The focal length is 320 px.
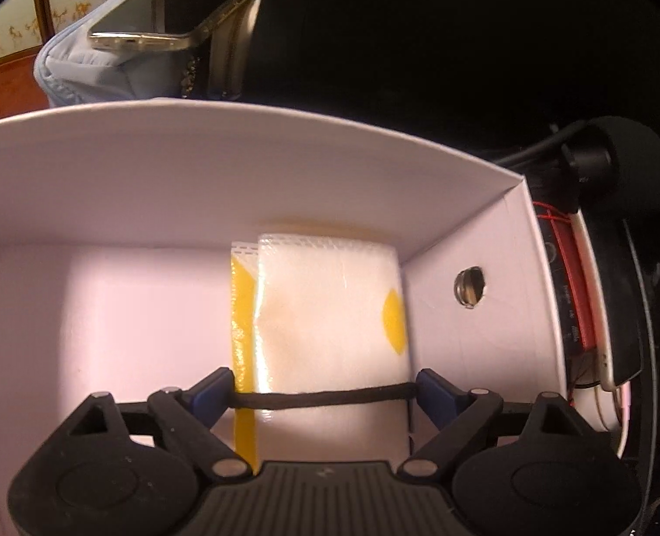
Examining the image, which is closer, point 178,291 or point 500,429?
point 500,429

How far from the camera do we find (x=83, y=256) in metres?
0.166

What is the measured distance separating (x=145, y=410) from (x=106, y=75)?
8.65 inches

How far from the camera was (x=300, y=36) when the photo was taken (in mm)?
173

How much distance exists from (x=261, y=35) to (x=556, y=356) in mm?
247

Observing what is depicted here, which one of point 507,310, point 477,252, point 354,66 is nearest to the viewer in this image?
point 507,310

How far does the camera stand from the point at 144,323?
6.67 inches

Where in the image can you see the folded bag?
[328,311]

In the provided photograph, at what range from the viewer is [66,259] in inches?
6.33

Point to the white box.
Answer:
[241,155]

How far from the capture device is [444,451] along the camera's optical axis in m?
0.058

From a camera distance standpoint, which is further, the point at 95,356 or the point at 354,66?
the point at 354,66

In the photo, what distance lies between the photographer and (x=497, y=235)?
0.157m

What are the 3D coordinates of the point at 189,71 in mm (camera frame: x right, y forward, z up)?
(-103, 194, 150)

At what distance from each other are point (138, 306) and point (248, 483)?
161 mm

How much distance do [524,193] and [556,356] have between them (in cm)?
8.2

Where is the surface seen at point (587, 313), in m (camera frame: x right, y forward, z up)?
(0.196, 0.187, -0.030)

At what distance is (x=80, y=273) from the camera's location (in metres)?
0.163

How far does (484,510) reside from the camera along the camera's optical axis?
0.039 m
